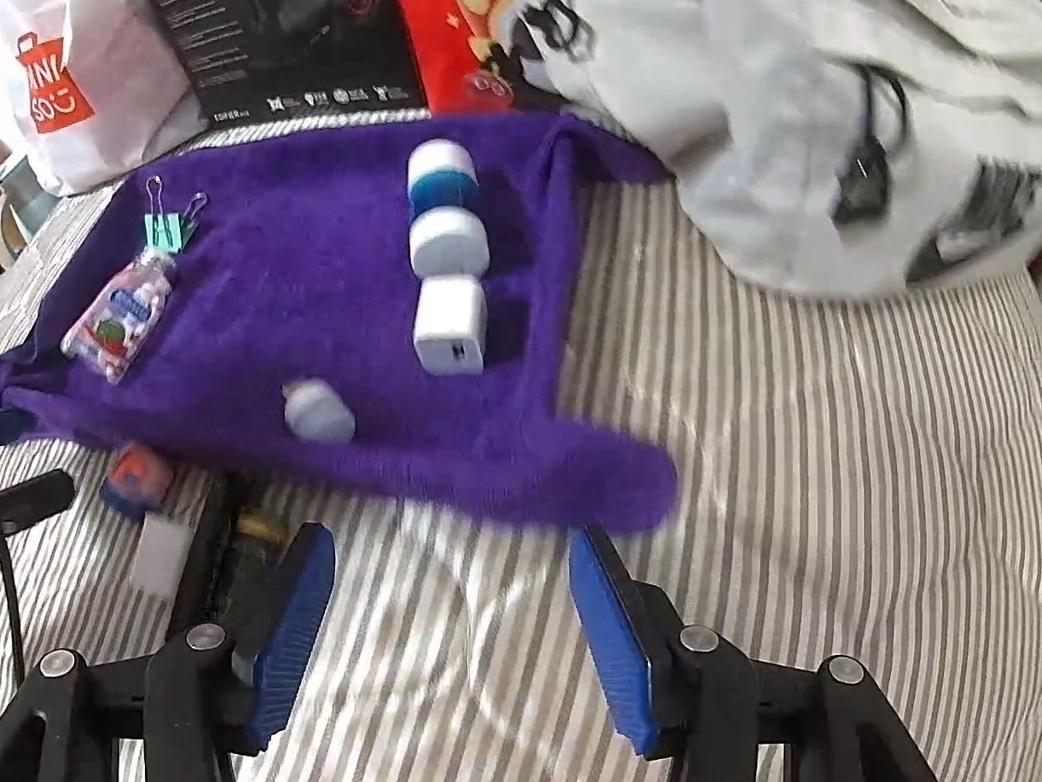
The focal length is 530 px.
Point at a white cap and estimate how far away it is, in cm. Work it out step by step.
Pixel: (448, 242)
Opposite edges: (409, 243), (487, 241)
Apparent size = √((487 - 409)² + (243 - 241)²) = 78 px
Physical size ≈ 3.4 cm
Distance from the camera = focal length · physical size / apparent size = 530 · 3.4 / 78 = 23.1 cm
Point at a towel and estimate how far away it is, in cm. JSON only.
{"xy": [292, 276], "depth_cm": 27.3}
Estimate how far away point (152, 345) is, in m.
0.273
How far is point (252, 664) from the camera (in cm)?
6.8
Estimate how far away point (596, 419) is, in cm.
20.6
